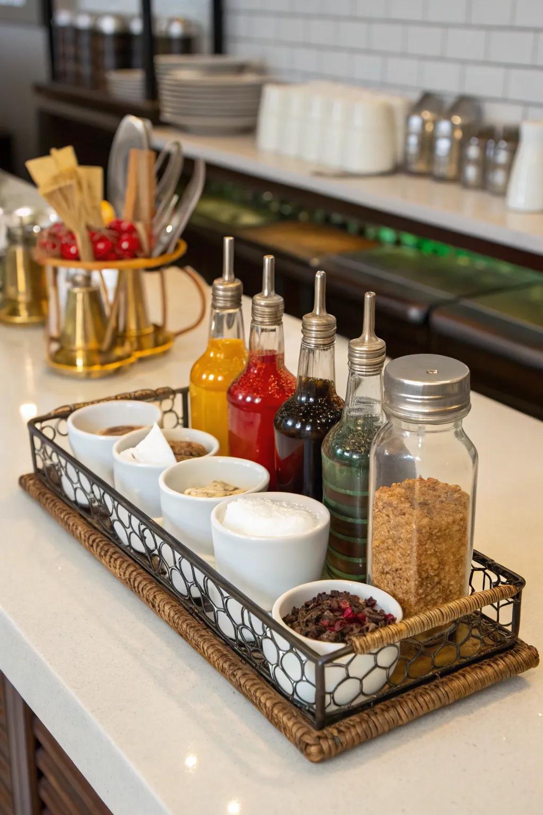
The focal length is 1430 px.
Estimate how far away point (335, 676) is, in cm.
100.3
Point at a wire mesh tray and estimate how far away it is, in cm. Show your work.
Pixel: (256, 627)
Edge pixels: (36, 473), (460, 668)
Size in the image = √((460 - 36)² + (668 - 473)²) = 467 px
True size ≈ 35.3 cm
Distance from the camera = focal length × true size / size in the image = 1430 × 35.3 / 467 = 108.1 cm
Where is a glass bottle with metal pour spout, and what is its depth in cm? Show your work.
Pixel: (354, 451)
Edge pixels: (339, 575), (371, 292)
Size in the image = √((371 - 339)² + (575 - 292)²) = 285 px
True size ≈ 22.3 cm
Distance from the camera = focal length × true size / size in the image = 1430 × 22.3 / 285 = 111.9 cm
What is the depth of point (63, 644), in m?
1.121
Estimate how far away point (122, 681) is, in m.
1.077
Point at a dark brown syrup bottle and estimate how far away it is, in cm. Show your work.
Pixel: (309, 405)
Edge pixels: (296, 491), (324, 273)
Size in the image = √((324 - 296)² + (491 - 273)²) = 220 px
True size ≈ 17.9 cm
Distance from the camera = focal length × true size / size in the image = 1430 × 17.9 / 220 = 116.3 cm
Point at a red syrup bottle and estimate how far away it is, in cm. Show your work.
Pixel: (261, 381)
Edge pixels: (270, 490), (272, 255)
Size in the image = √((272 - 270)² + (490 - 255)²) = 235 px
True size ≈ 20.2 cm
Distance from the camera = focal length × true size / size in the image = 1430 × 20.2 / 235 = 122.9 cm
